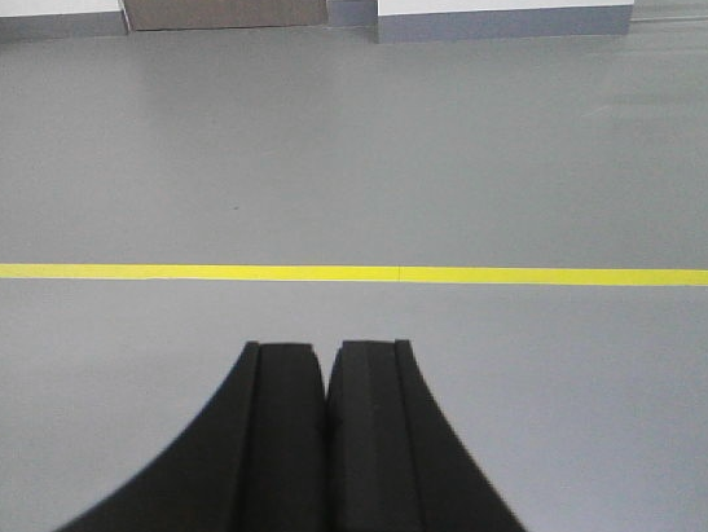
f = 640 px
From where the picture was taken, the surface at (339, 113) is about 2.08 m away.
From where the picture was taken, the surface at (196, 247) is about 1.57 m away.
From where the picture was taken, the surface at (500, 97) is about 2.08 m away.
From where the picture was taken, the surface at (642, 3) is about 2.52 m away.
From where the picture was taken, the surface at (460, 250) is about 1.49 m away.
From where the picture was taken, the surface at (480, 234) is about 1.53 m away.
